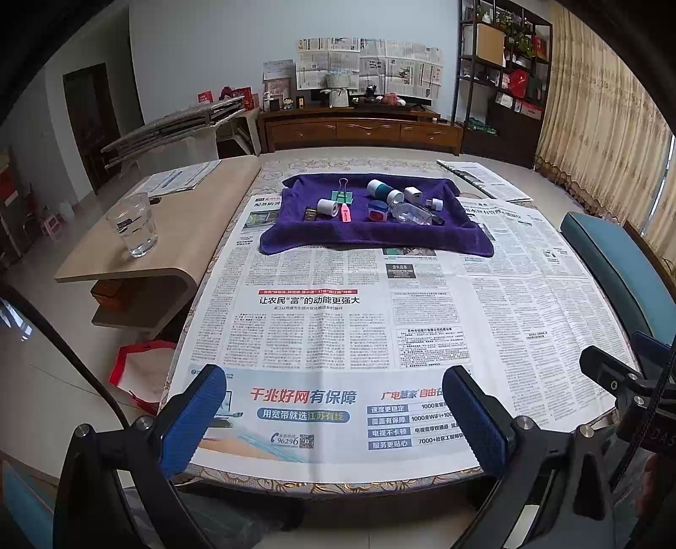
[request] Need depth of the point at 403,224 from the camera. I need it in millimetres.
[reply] I'd say 388 millimetres.
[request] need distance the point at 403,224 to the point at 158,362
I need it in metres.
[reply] It's about 0.578 metres.
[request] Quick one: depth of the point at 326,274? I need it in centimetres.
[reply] I'd say 36.9 centimetres.
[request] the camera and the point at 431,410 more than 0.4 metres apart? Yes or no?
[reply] No.
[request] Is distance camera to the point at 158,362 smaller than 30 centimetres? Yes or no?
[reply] No.
